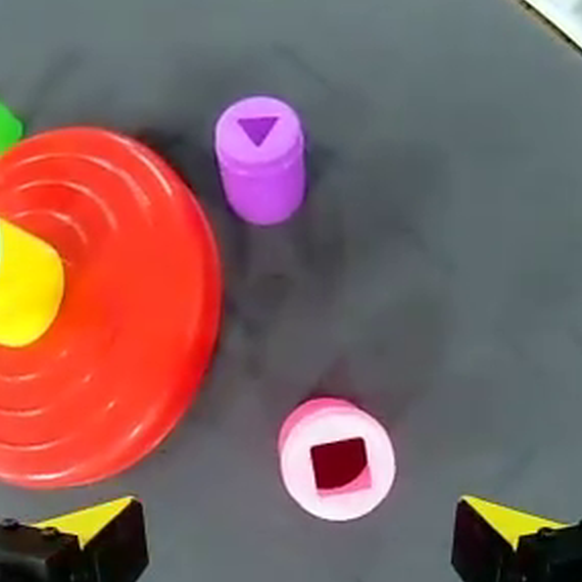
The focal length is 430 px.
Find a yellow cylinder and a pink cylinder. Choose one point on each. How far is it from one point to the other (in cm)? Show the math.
Yellow cylinder: pixel (15, 315), depth ≈ 13.3 cm
Pink cylinder: pixel (335, 454), depth ≈ 13.1 cm
Difference in the image plane ≈ 12.7 cm
Depth difference = 13.3 - 13.1 = 0.2 cm
Distance = √(difference in the image plane² + depth difference²) = √(12.7² + 0.2²) = 12.7 cm
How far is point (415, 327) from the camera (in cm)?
18.7
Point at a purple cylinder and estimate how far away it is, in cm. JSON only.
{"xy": [260, 131], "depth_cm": 14.1}
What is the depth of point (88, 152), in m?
0.16
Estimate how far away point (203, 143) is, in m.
0.19
